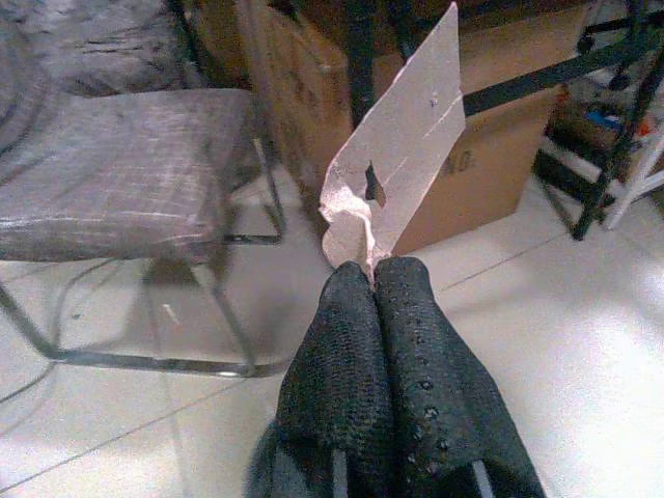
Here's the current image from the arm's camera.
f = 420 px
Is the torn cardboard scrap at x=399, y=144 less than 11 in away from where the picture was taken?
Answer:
yes
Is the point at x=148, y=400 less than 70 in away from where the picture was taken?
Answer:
yes
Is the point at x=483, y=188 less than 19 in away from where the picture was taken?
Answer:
no
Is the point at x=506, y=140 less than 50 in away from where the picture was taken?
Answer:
yes
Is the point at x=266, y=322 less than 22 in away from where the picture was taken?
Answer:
no
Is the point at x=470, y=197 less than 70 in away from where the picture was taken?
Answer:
yes
